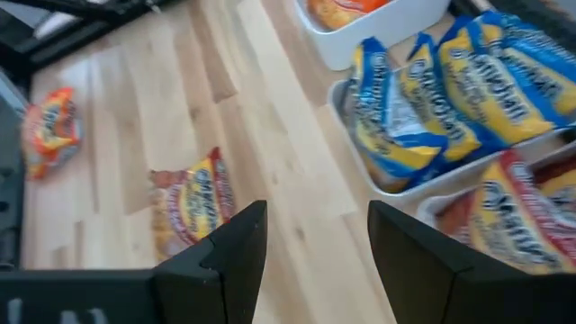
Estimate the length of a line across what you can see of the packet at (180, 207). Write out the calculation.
Physical size ≈ 10.6 cm
Endpoints: (153, 217), (231, 189)
Size in pixels = √((231 - 153)² + (217 - 189)²) = 83 px
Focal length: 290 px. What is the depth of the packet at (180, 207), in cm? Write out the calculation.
Distance = focal length × physical size / size in pixels = 290 × 10.6 / 83 = 37.0 cm
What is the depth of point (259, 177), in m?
0.387
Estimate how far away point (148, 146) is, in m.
0.457
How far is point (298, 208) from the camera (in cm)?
35.9
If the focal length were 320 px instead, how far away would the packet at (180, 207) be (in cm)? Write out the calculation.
Distance = focal length × physical size / size in pixels = 320 × 10.6 / 83 = 40.9 cm
